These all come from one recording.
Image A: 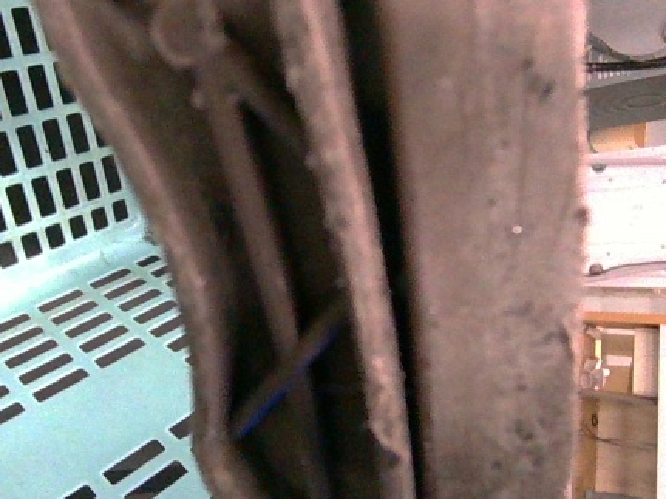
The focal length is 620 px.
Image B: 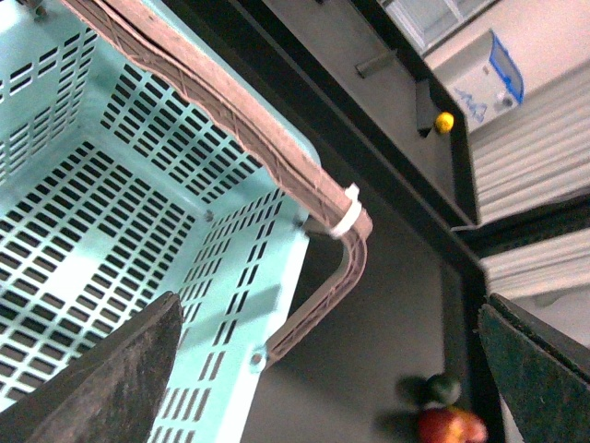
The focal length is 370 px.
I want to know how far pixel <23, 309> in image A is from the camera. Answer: 11.8 inches
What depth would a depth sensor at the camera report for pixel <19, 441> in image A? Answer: 9.0 inches
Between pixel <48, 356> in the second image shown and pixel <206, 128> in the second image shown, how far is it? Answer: 11.0 inches
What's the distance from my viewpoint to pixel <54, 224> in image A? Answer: 12.4 inches
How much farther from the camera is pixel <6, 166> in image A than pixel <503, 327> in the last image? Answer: 7.8 inches
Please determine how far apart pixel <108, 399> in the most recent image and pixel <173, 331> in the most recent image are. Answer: 1.1 inches
